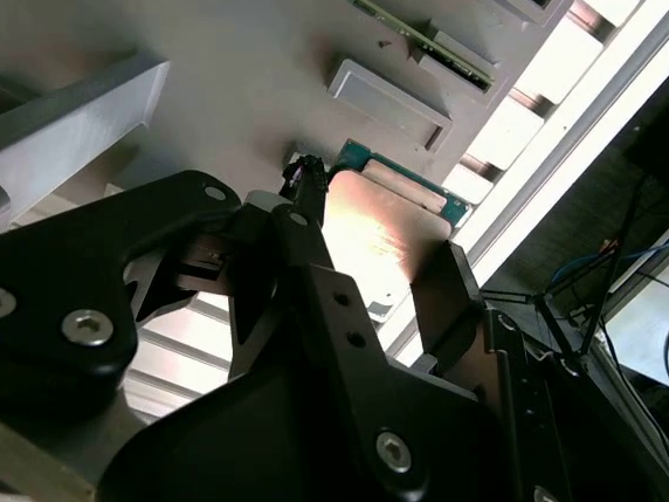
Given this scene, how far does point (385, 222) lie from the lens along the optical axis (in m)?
0.149

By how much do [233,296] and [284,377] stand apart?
42 millimetres

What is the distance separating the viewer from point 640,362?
1284 mm

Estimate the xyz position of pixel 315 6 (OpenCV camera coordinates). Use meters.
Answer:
(-0.008, -0.103, 0.196)

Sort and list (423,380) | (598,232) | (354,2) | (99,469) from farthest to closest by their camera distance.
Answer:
(598,232) → (354,2) → (423,380) → (99,469)

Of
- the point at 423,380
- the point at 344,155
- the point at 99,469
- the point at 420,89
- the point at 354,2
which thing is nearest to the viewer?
the point at 99,469

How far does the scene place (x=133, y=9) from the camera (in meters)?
0.198

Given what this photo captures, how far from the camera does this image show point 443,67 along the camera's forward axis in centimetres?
18.5

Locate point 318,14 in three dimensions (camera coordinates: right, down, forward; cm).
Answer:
(-0.7, -10.1, 19.7)

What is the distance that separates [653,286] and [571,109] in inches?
45.22

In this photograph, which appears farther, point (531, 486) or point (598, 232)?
point (598, 232)

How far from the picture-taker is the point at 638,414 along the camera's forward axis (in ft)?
3.240

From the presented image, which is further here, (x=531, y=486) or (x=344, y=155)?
(x=344, y=155)

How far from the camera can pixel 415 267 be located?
0.520 ft

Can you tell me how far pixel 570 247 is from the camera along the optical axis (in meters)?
1.241

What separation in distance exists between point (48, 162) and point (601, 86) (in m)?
0.233

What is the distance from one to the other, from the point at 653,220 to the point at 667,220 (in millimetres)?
108

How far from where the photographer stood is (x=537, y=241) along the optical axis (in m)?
1.232

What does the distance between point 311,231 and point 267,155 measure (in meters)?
0.129

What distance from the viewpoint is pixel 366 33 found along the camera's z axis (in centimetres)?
20.1

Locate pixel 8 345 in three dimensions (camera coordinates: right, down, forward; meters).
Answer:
(-0.042, 0.012, 0.060)

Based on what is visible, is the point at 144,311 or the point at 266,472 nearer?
the point at 266,472

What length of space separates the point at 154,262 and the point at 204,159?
146 millimetres
